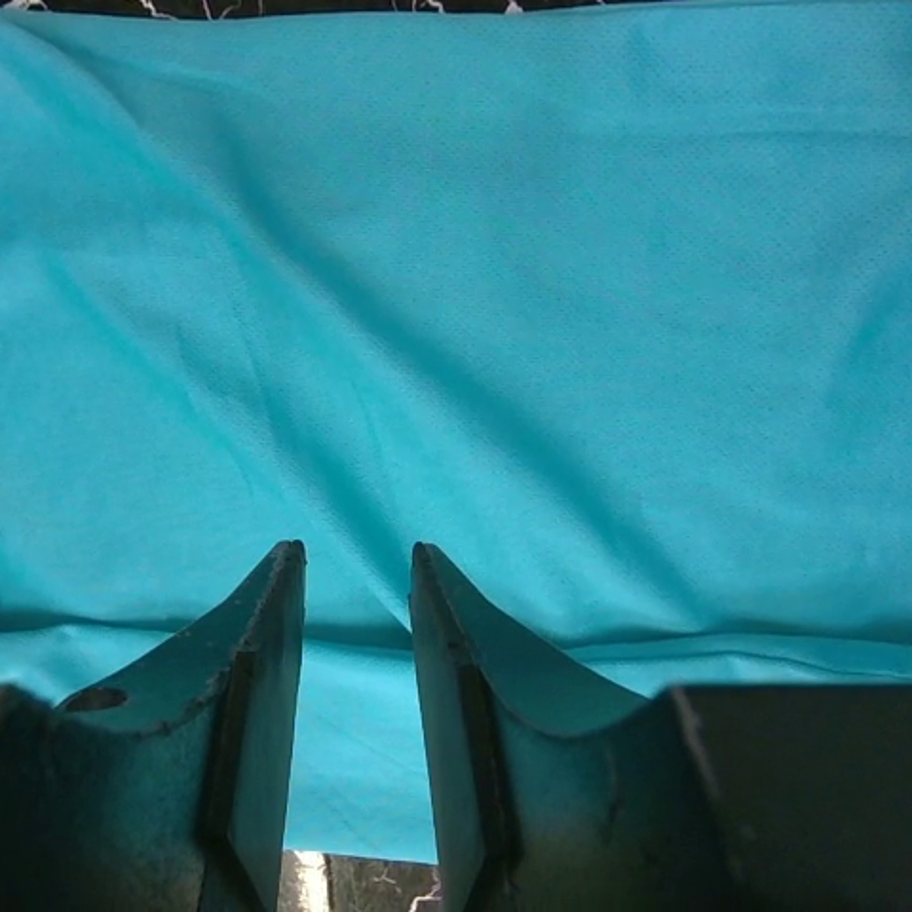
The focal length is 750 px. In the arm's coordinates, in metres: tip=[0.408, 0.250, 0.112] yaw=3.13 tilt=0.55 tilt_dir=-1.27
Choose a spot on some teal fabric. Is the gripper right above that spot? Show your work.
Teal fabric: at (576, 299)
Where the gripper would land: (412, 423)
Gap right in the image: about 0.048 m
Gap up in the image: about 0.040 m
Image right, in the arm's axes = (cos(yaw), sin(yaw)) = (cos(3.13), sin(3.13)) = (-1.000, 0.012)
Image up, in the arm's axes = (-sin(yaw), cos(yaw)) = (-0.012, -1.000)
Move = gap right * image right + gap up * image up = 0.048 * (-1.000, 0.012) + 0.040 * (-0.012, -1.000) = (-0.048, -0.039) m
Goal = tip + move = (0.408, 0.250) + (-0.048, -0.039) = (0.360, 0.211) m
Length of the move = sqrt((-0.048)^2 + (-0.039)^2) = 0.062 m
Lined up (within 0.02 m)? 0.062 >= 0.02, so no
